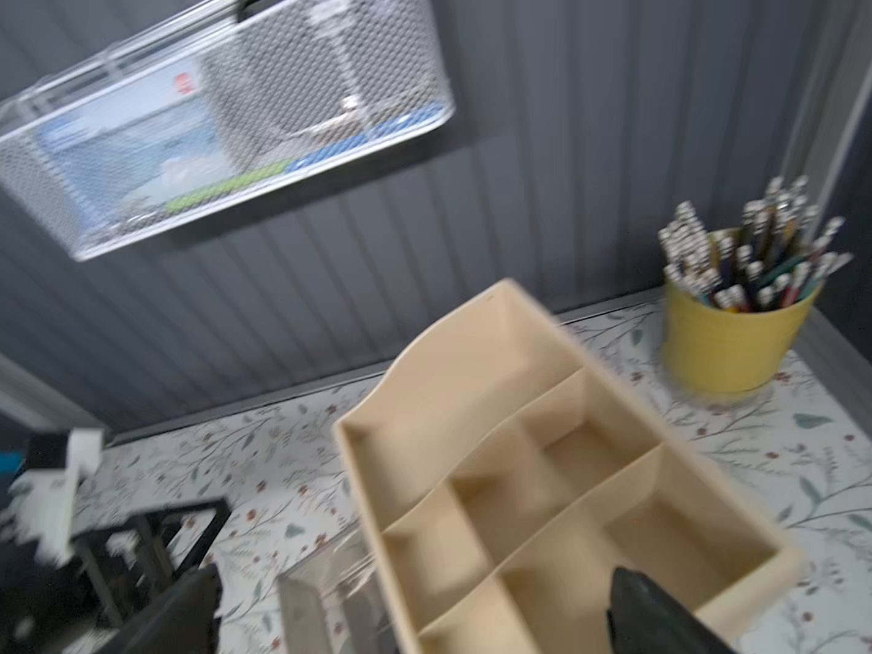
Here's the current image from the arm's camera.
lateral correction for the organizer at [193, 122] (mm; use signs: + is right): -208
EE-frame vertical error the organizer at [193, 122] (mm; count down as positive): -100
